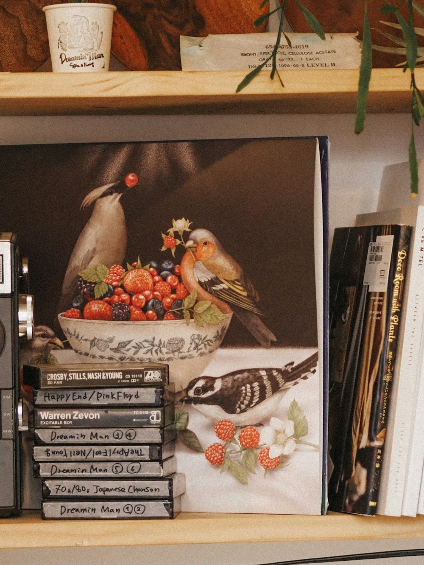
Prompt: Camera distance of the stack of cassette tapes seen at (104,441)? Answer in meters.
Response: 0.767 m.

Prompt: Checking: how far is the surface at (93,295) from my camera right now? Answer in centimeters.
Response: 83.0 cm.

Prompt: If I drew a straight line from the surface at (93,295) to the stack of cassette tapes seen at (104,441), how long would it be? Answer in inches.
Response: 5.1 in.

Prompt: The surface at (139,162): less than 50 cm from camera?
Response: No.

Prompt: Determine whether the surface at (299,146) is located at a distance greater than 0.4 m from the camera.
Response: Yes.

